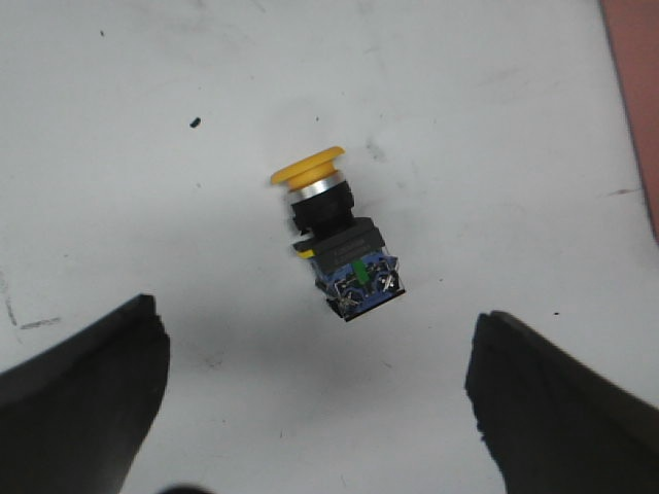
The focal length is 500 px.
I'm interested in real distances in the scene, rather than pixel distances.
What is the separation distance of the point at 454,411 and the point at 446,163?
0.130 meters

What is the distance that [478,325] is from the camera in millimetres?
110

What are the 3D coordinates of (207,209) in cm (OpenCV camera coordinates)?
(-6.0, -0.7, 24.7)

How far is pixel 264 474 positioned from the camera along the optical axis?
0.245m

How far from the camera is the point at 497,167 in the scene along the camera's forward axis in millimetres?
276

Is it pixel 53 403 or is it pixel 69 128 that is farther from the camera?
pixel 69 128

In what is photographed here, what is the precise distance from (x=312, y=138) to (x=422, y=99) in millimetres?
64

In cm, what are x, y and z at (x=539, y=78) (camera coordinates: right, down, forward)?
(11.6, -8.1, 28.3)

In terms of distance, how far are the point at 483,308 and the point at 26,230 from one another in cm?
22.7

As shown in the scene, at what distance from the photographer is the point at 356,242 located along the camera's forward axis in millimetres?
232

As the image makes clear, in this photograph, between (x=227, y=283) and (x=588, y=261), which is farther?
(x=588, y=261)

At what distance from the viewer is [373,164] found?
0.866ft

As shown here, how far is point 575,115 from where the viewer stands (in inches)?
11.26

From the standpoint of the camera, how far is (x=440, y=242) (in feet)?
0.880

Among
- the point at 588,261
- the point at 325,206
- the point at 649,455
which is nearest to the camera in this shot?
the point at 649,455

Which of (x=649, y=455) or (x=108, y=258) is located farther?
(x=108, y=258)

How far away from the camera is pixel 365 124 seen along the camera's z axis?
0.264 m

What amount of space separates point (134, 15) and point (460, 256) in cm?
20.4

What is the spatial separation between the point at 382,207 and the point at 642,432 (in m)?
0.200

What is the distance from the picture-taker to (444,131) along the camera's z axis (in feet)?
0.891

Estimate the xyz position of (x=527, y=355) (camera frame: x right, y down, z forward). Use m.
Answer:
(0.035, 0.024, 0.091)

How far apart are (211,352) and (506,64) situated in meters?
0.218

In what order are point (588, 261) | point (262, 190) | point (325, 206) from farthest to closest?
point (588, 261)
point (262, 190)
point (325, 206)
